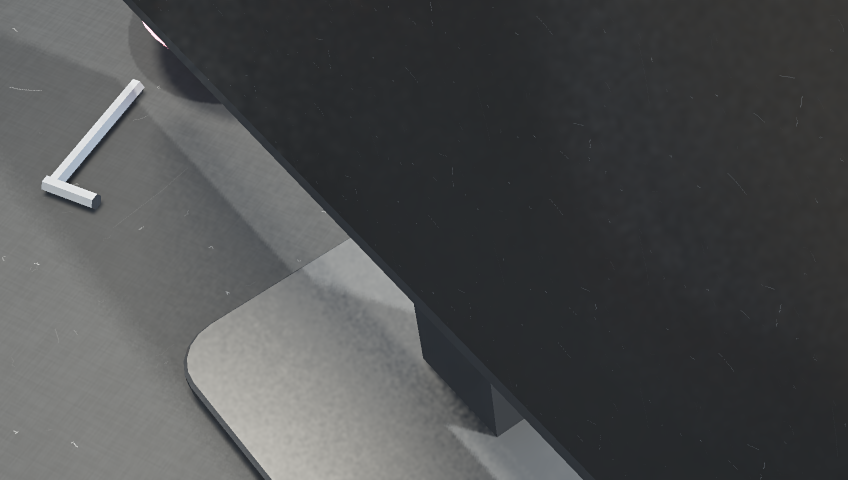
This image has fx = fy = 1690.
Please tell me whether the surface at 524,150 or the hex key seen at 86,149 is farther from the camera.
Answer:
Of the pair the surface at 524,150 and the hex key seen at 86,149, the one farther out is the hex key seen at 86,149.
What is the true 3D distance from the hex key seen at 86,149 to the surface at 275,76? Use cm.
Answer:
In the real scene, the hex key seen at 86,149 and the surface at 275,76 are separated by 21.6 cm, point to point.
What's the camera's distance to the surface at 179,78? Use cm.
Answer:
The surface at 179,78 has a depth from the camera of 91.5 cm.
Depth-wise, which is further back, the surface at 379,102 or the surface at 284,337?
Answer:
When the surface at 379,102 and the surface at 284,337 are compared by camera distance, the farther is the surface at 284,337.
